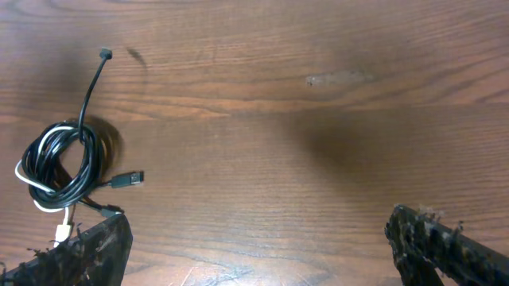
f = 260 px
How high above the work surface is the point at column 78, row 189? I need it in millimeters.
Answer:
26 millimeters
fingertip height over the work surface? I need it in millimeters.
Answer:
200 millimeters
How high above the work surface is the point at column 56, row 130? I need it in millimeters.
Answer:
28 millimeters
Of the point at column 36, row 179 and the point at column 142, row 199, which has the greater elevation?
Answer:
the point at column 36, row 179
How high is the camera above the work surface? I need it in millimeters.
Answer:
299 millimeters
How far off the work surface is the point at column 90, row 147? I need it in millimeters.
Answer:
31 millimeters
